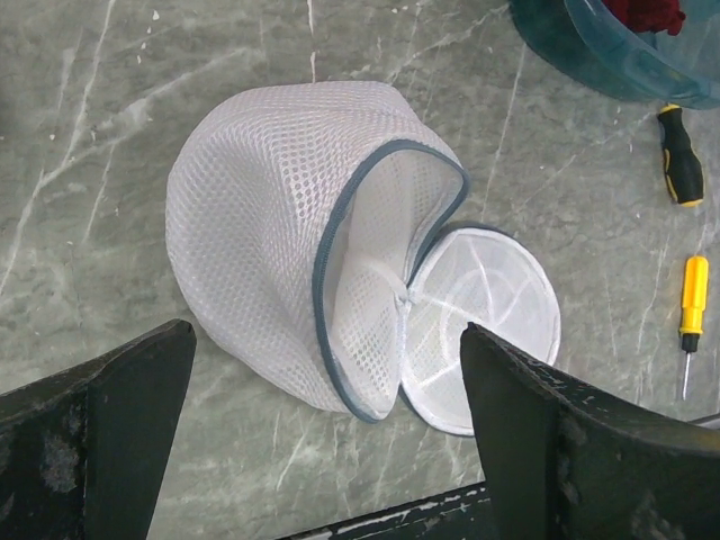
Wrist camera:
The point at (569, 408) vs the point at (366, 376): is the first one farther from the camera?
Answer: no
Work out which of the point at (69, 372) and the point at (395, 234) is closer to the camera. Tell me briefly.
Answer: Closer: the point at (69, 372)
how far away is the point at (599, 359) from the camera in this shot
Tell me briefly.
Answer: About 444 mm from the camera.
For the log: distance between the point at (366, 376) and the point at (395, 234)? Tell me briefly.
Answer: Around 95 mm, point to point.
